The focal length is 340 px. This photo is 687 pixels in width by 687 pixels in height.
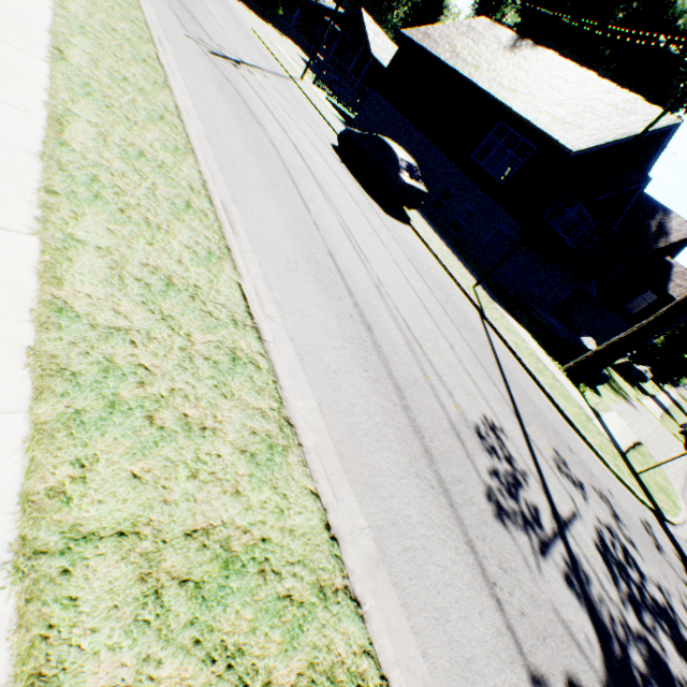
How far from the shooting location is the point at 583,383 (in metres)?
13.5

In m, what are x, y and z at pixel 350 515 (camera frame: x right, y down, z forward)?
(0.07, 1.63, 3.25)

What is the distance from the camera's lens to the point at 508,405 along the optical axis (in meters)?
7.48

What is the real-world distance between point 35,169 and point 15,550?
367 cm

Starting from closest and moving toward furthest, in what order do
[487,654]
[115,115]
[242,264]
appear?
1. [487,654]
2. [242,264]
3. [115,115]

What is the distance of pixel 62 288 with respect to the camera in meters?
2.85

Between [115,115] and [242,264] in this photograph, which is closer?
[242,264]

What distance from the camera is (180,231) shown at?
4305mm

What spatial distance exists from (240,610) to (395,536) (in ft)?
5.63

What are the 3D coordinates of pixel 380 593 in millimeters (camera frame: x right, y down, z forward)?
(316, 2127, 2928)

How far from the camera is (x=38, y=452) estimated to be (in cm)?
206

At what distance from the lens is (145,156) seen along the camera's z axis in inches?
195

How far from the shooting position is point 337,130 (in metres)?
17.8

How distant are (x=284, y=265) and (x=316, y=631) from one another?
15.2ft

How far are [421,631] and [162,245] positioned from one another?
4.61 metres

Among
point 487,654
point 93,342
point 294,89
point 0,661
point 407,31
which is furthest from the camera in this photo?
point 407,31

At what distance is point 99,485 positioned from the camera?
7.02ft

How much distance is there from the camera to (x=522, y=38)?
2252 centimetres

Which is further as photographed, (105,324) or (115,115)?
(115,115)

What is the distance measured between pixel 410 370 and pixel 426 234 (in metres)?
9.84

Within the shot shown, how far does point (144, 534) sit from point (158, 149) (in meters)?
5.48

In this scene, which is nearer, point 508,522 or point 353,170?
point 508,522

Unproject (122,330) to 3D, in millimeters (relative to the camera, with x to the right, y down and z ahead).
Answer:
(-1883, -115, 2932)
